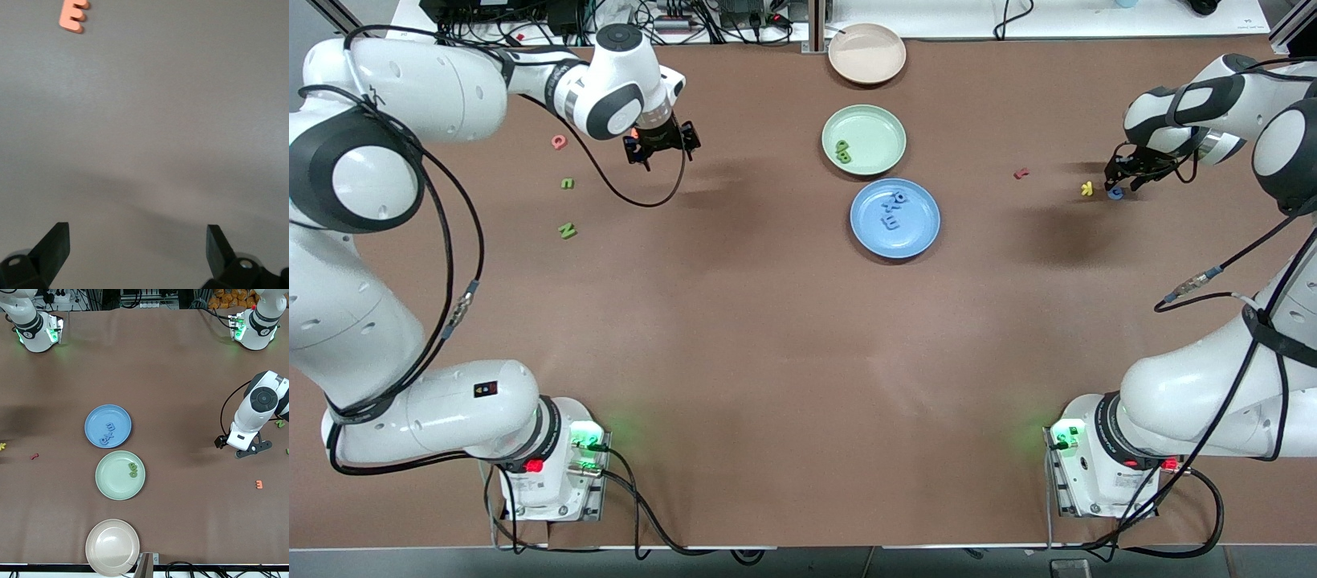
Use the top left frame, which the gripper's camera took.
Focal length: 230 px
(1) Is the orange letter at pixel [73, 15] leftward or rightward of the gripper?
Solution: left
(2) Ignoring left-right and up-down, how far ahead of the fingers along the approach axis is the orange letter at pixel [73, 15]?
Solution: 7.1 centimeters
